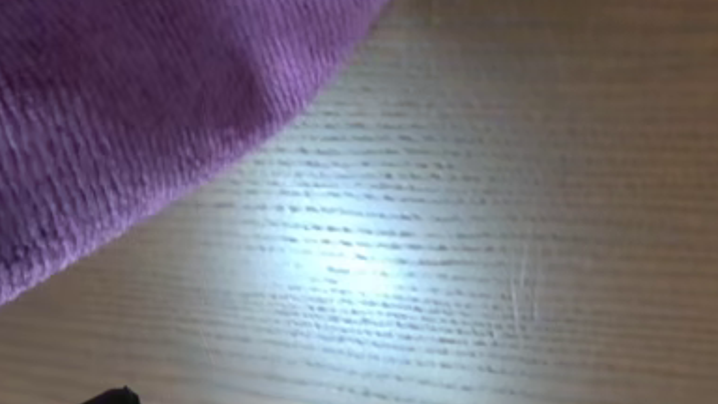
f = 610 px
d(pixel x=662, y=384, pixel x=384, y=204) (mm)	110
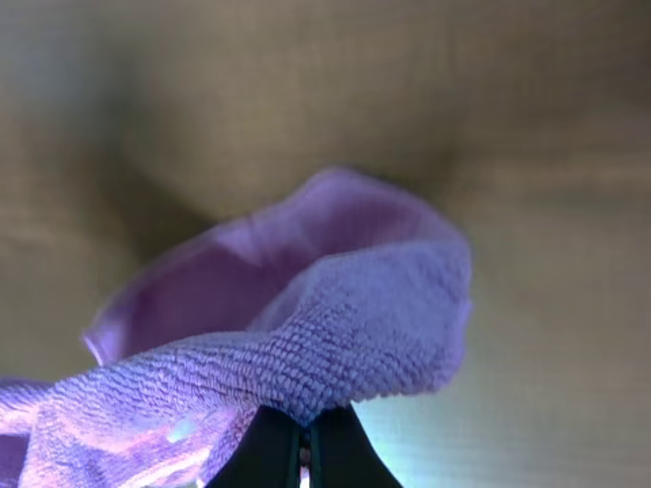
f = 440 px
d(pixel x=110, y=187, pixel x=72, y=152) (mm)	50
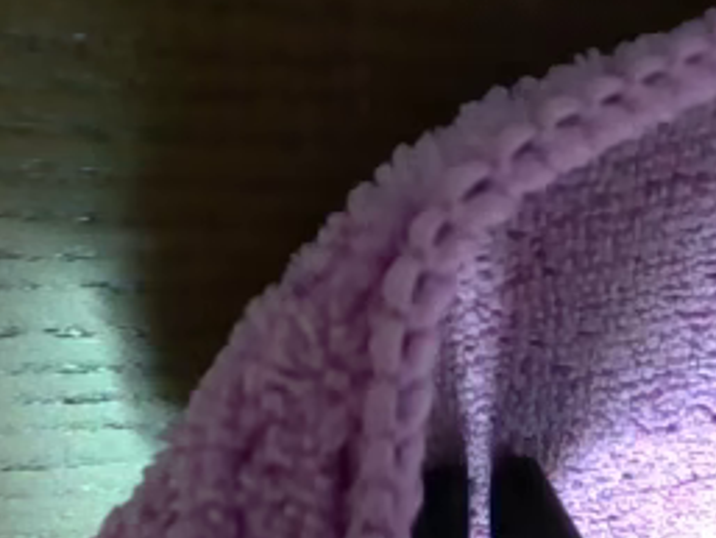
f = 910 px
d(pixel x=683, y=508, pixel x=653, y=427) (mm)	18
